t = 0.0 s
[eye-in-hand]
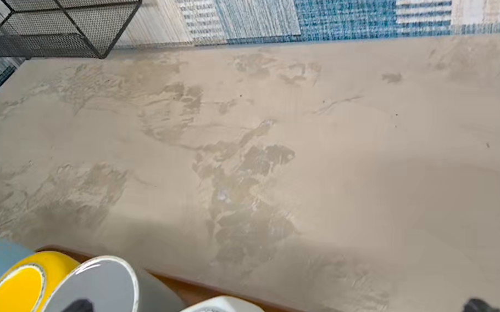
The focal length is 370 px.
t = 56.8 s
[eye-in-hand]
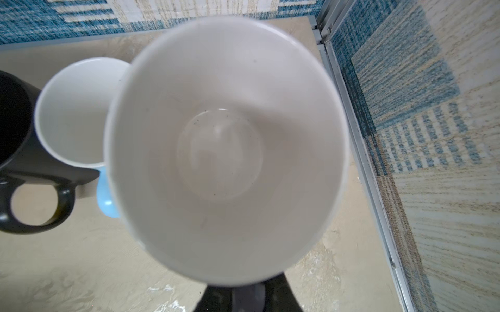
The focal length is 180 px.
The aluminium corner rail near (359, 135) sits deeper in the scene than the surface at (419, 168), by 8.6 cm.
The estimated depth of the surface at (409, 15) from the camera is 21.6 cm.
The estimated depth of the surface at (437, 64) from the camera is 19.7 cm.
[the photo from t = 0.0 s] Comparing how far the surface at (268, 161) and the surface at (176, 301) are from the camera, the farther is the surface at (268, 161).
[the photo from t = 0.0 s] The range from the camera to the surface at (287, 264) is 35.1 cm.
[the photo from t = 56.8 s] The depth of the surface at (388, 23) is 24.1 cm.
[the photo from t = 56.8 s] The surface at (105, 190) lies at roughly 13.0 cm from the camera.
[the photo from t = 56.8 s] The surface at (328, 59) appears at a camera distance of 33.2 cm.
